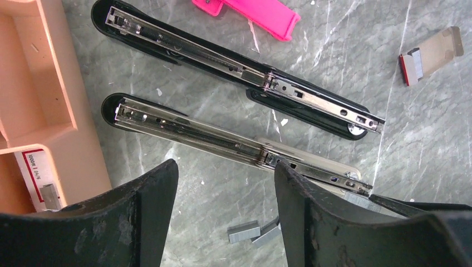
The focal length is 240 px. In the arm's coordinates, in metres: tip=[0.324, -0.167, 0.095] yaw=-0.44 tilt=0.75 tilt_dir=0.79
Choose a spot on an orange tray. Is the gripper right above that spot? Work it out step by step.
Orange tray: pixel (39, 100)
Going straight down, the gripper lands at: (205, 140)
Gap right in the picture ≈ -0.124 m
Gap up in the picture ≈ 0.036 m
Picture right, in the arm's axes = (cos(yaw), sin(yaw)) = (cos(-0.44), sin(-0.44)) = (0.905, -0.426)
Picture up, in the arm's axes = (-sin(yaw), cos(yaw)) = (0.426, 0.905)
Move = gap right × picture right + gap up × picture up = -0.124 × (0.905, -0.426) + 0.036 × (0.426, 0.905) = (-0.097, 0.085) m
New position = tip + move = (0.324, -0.167) + (-0.097, 0.085) = (0.227, -0.082) m
Length of the move = √((-0.097)² + 0.085²) = 0.129 m
Lined up (within 0.02 m)? 0.129 ≥ 0.02, so no
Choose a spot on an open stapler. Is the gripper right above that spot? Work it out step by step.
Open stapler: pixel (222, 139)
Going straight down, the gripper lands at: (205, 140)
Gap right in the picture ≈ 0.016 m
Gap up in the picture ≈ 0.000 m
Picture right, in the arm's axes = (cos(yaw), sin(yaw)) = (cos(-0.44), sin(-0.44)) = (0.905, -0.426)
Picture up, in the arm's axes = (-sin(yaw), cos(yaw)) = (0.426, 0.905)
Move = gap right × picture right + gap up × picture up = 0.016 × (0.905, -0.426) + 0.000 × (0.426, 0.905) = (0.014, -0.007) m
New position = tip + move = (0.324, -0.167) + (0.014, -0.007) = (0.338, -0.174) m
Length of the move = √(0.014² + (-0.007)²) = 0.016 m
Lined up (within 0.02 m)? 0.016 < 0.02, so yes
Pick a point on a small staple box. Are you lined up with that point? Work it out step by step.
Small staple box: pixel (431, 53)
Going straight down, the gripper lands at: (205, 140)
Gap right in the picture ≈ 0.283 m
Gap up in the picture ≈ 0.092 m
Picture right, in the arm's axes = (cos(yaw), sin(yaw)) = (cos(-0.44), sin(-0.44)) = (0.905, -0.426)
Picture up, in the arm's axes = (-sin(yaw), cos(yaw)) = (0.426, 0.905)
Move = gap right × picture right + gap up × picture up = 0.283 × (0.905, -0.426) + 0.092 × (0.426, 0.905) = (0.295, -0.037) m
New position = tip + move = (0.324, -0.167) + (0.295, -0.037) = (0.619, -0.204) m
Length of the move = √(0.295² + (-0.037)²) = 0.297 m
Lined up (within 0.02 m)? 0.297 ≥ 0.02, so no
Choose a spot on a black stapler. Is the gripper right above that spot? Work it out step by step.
Black stapler: pixel (239, 69)
Going straight down, the gripper lands at: (205, 140)
Gap right in the picture ≈ 0.029 m
Gap up in the picture ≈ 0.062 m
Picture right, in the arm's axes = (cos(yaw), sin(yaw)) = (cos(-0.44), sin(-0.44)) = (0.905, -0.426)
Picture up, in the arm's axes = (-sin(yaw), cos(yaw)) = (0.426, 0.905)
Move = gap right × picture right + gap up × picture up = 0.029 × (0.905, -0.426) + 0.062 × (0.426, 0.905) = (0.053, 0.044) m
New position = tip + move = (0.324, -0.167) + (0.053, 0.044) = (0.377, -0.123) m
Length of the move = √(0.053² + 0.044²) = 0.069 m
Lined up (within 0.02 m)? 0.069 ≥ 0.02, so no
